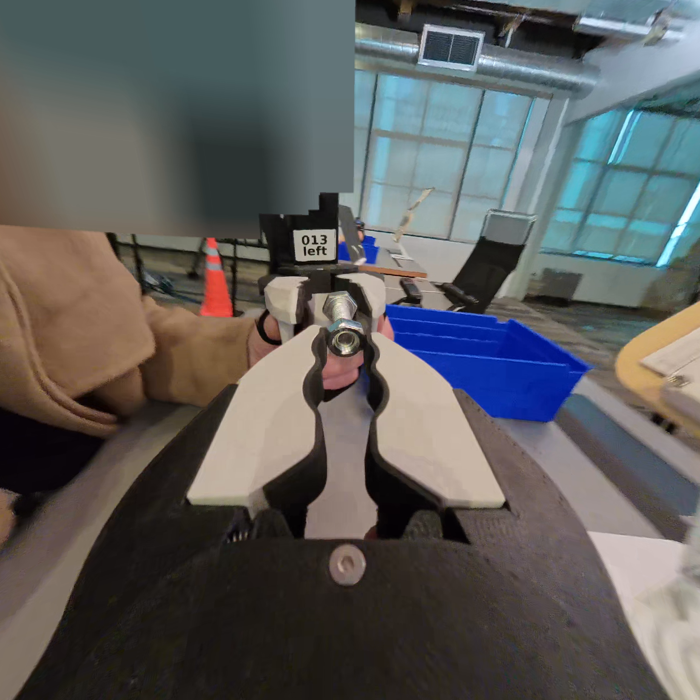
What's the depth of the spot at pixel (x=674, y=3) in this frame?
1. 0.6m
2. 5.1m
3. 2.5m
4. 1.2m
3. 2.5m
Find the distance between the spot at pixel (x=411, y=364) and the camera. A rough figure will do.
0.1m
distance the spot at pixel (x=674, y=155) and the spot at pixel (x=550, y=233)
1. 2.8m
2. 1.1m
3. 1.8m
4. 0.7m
3. 1.8m
